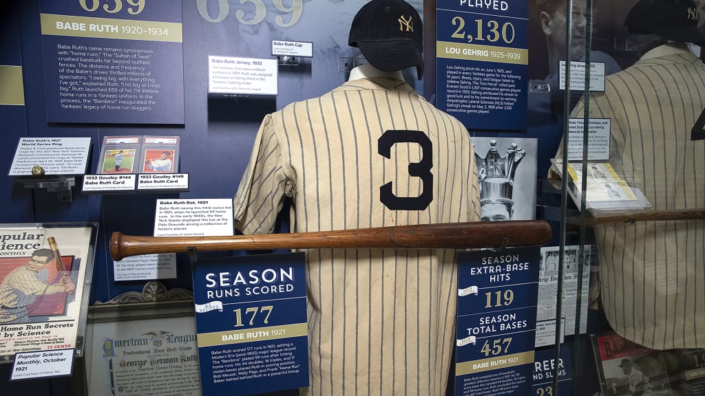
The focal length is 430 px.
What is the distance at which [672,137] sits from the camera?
0.92 m

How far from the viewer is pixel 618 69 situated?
99 cm

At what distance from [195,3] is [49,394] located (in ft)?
4.16

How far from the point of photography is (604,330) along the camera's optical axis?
3.35 feet

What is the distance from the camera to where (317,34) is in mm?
1416

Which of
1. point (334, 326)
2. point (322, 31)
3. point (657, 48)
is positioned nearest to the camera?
point (657, 48)

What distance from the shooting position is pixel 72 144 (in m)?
1.22

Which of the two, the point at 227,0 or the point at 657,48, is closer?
the point at 657,48

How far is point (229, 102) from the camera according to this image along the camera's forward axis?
54.1 inches

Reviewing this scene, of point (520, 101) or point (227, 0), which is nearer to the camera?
point (227, 0)

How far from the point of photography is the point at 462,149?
127cm

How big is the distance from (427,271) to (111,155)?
93 cm

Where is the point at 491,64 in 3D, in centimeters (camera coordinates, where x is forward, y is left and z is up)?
(154, -50, 48)

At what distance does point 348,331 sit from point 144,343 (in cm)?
68

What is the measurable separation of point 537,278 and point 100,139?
1459mm

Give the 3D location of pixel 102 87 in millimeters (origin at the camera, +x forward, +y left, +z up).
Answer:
(1263, 733, 324)

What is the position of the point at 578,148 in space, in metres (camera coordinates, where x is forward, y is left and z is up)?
(1.06, -0.56, 0.12)

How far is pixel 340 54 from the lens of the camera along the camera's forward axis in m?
1.44

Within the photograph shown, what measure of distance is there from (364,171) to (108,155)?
71cm

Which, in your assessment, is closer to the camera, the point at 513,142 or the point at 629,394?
the point at 629,394

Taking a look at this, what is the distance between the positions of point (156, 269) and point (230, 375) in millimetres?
421

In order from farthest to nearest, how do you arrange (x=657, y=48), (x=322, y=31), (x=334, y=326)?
(x=322, y=31) → (x=334, y=326) → (x=657, y=48)

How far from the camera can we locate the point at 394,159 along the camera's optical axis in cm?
116
